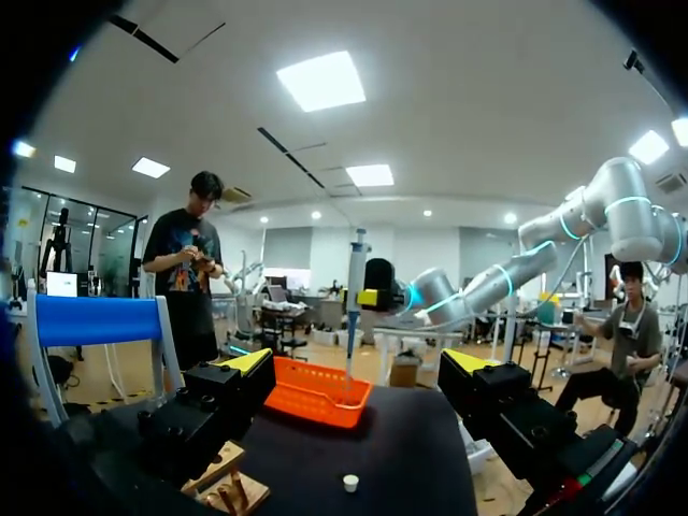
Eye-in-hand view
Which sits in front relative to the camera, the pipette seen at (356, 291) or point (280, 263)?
the pipette seen at (356, 291)
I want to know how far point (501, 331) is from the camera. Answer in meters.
3.671 meters
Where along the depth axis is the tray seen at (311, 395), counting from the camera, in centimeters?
42.1 centimeters
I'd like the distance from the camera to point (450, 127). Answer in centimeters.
182.5 centimeters
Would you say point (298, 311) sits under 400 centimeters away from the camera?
yes
